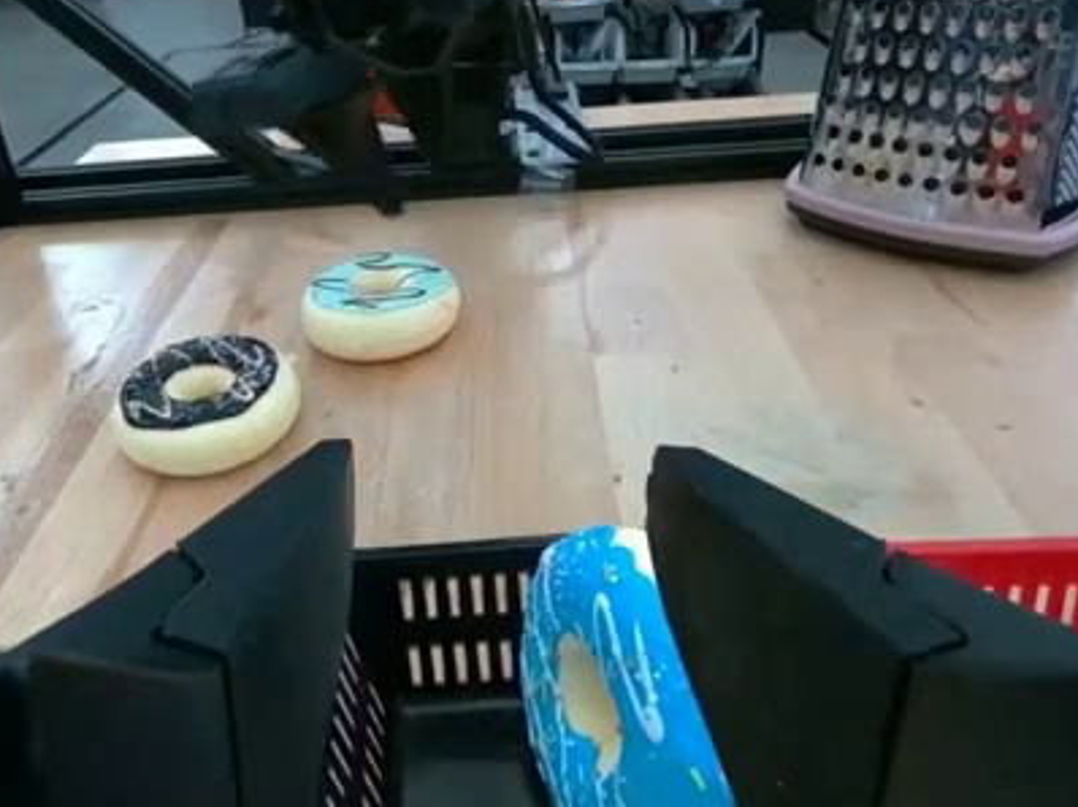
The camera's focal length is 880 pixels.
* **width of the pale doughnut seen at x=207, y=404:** 3.1in
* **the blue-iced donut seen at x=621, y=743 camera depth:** 7.7in
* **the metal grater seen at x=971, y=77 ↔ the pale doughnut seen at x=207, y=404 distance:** 15.8in
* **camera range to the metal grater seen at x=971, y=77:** 17.0in
